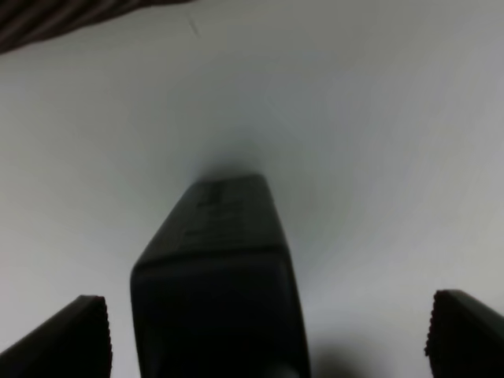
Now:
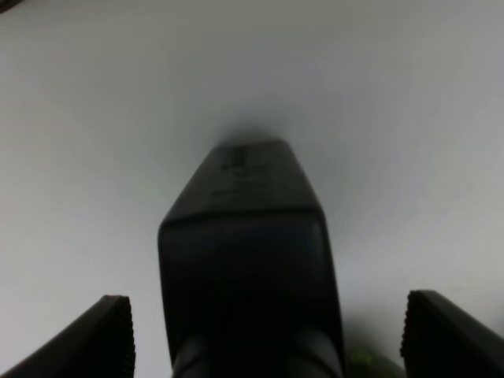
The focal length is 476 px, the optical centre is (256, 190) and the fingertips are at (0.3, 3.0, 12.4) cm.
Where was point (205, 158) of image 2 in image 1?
[183, 194]
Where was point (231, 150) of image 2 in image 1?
[209, 185]
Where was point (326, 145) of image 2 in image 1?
[303, 178]
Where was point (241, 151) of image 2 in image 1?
[218, 187]
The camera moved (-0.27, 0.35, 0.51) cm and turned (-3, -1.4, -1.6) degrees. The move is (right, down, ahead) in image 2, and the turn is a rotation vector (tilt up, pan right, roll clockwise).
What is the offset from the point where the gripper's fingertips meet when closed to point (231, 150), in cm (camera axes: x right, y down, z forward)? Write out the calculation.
Match in image 1: (209, 185)
Lens distortion: small, but the parallax is too slight for a reliable depth
Depth ≈ 16.7 cm
Right of the camera = (x − centre x) × depth / focal length = (231 − 256) × 16.7 / 476 = -0.9 cm
Down from the camera = (y − centre y) × depth / focal length = (150 − 190) × 16.7 / 476 = -1.4 cm
From the fingertips = (right, down, depth) − fingertips = (-0.9, -1.4, 16.7) − (0.3, 3.0, 12.4) = (-1.2, -4.4, 4.3) cm
If I closed now, would that point be between the fingertips? no
